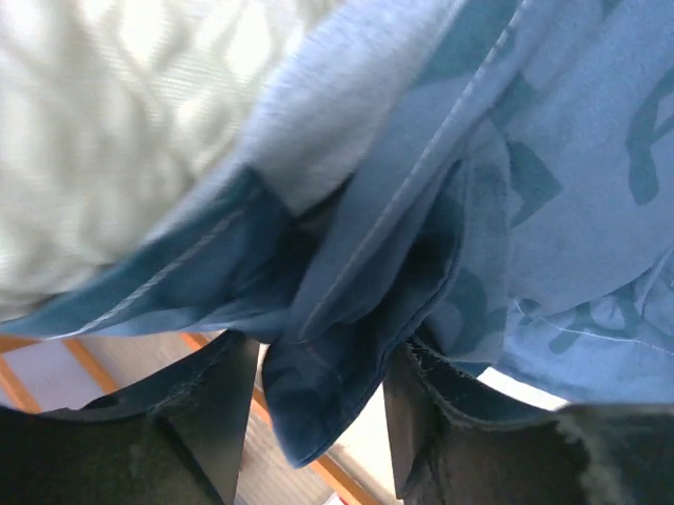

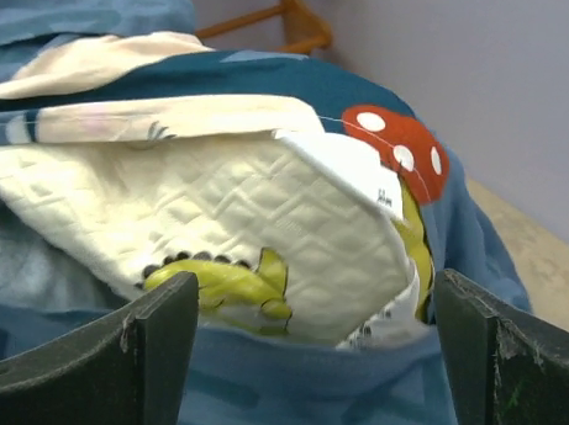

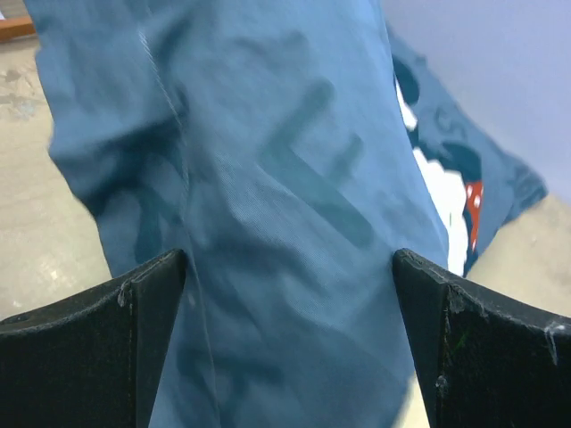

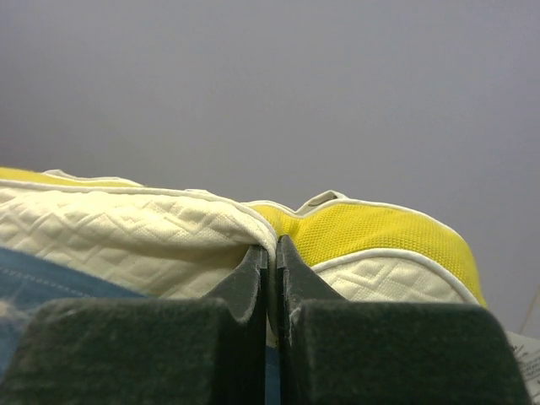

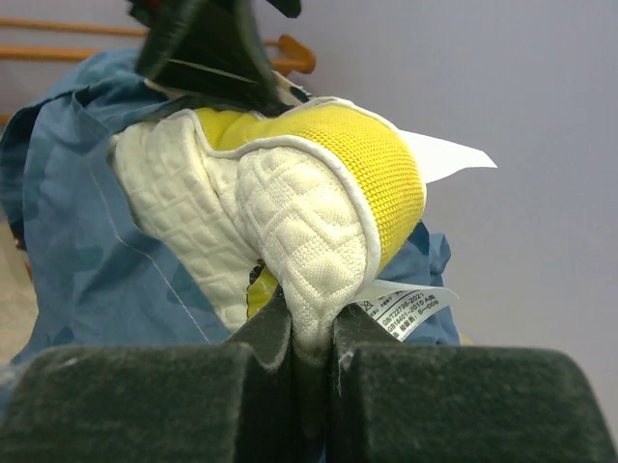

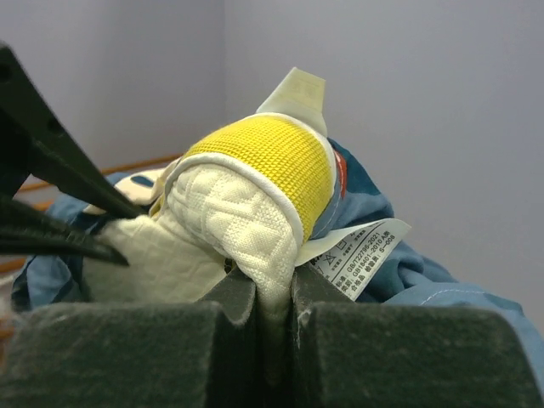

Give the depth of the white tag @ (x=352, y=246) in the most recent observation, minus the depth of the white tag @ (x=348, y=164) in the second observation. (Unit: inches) -0.9
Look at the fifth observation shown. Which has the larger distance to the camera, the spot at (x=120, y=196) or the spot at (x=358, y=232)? spot at (x=120, y=196)
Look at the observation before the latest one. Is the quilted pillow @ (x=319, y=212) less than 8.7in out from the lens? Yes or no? yes
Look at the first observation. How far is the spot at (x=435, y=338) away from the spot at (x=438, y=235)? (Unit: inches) 1.6
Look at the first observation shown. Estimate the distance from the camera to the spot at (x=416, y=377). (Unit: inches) 3.5
